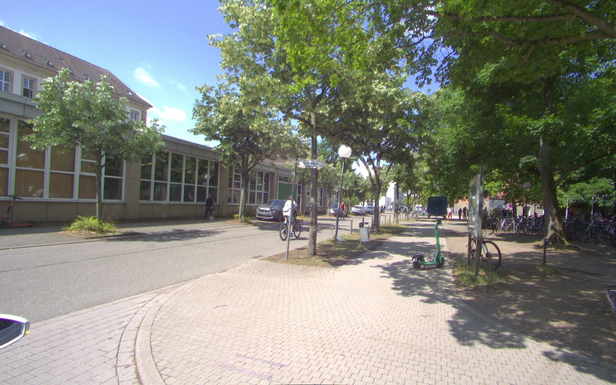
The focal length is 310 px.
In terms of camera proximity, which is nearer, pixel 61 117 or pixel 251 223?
pixel 61 117

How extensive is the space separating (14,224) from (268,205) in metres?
15.1

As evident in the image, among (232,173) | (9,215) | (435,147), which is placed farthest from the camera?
(232,173)

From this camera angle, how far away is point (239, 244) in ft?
37.4

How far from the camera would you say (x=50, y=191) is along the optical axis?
529 inches

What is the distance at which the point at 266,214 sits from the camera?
929 inches

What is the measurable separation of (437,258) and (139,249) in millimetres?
8782

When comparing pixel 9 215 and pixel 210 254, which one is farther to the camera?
pixel 9 215

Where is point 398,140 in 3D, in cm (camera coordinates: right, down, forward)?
(465, -288, 1628)

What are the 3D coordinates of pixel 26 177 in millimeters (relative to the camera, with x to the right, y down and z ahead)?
(-11414, -811, 12732)

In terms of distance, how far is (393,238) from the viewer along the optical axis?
15410 mm

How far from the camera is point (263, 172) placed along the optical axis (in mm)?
29634

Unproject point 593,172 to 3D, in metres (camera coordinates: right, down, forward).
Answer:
(34.77, -3.09, 38.48)

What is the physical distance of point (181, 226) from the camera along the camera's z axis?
16210 millimetres

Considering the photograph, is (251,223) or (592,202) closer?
(251,223)

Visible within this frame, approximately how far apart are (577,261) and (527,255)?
1294 mm

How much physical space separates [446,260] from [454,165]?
17805mm

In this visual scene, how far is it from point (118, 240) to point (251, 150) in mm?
9685

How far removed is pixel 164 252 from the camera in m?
8.97

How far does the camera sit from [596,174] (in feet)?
134

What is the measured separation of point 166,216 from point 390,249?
45.9 ft

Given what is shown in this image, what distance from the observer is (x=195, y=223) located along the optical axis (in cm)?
1810

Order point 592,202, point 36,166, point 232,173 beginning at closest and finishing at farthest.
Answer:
point 36,166
point 232,173
point 592,202
